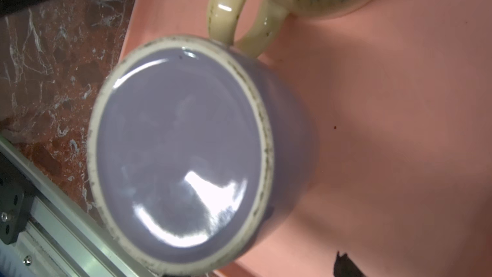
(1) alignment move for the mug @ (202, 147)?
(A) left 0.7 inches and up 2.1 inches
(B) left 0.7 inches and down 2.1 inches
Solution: A
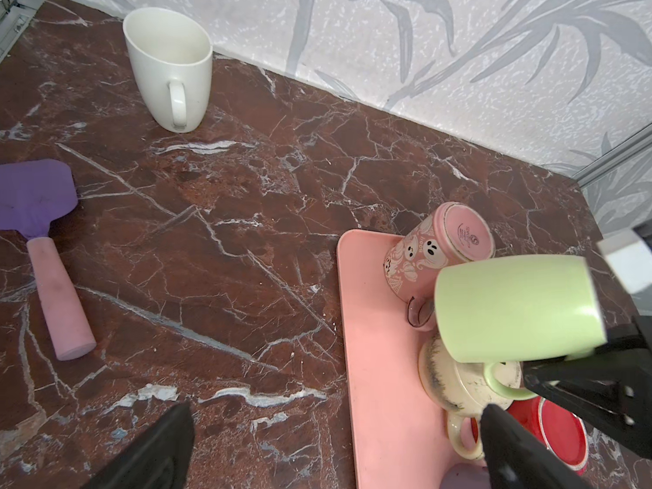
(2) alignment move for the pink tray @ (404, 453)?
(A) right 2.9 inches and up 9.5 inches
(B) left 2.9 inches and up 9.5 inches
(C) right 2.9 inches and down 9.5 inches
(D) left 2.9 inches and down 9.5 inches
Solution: C
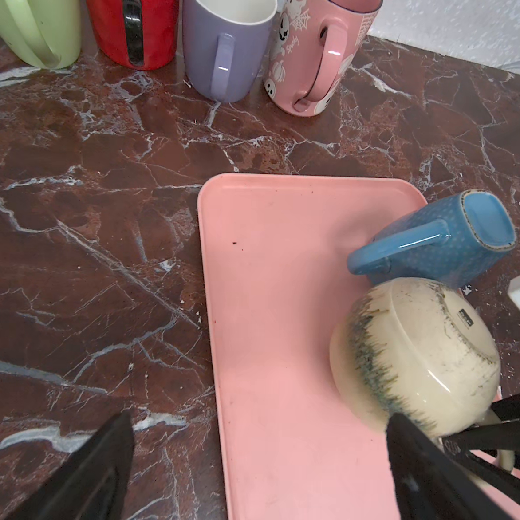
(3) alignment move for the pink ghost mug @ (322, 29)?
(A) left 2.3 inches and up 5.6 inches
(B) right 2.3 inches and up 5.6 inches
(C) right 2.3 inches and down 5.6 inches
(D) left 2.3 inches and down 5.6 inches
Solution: B
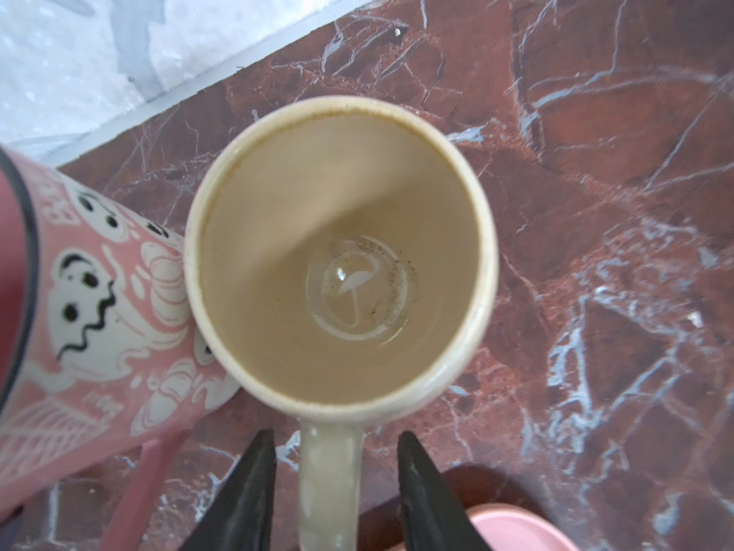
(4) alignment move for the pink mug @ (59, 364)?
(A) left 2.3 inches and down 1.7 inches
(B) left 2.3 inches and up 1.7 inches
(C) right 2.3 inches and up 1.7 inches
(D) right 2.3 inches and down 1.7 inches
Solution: B
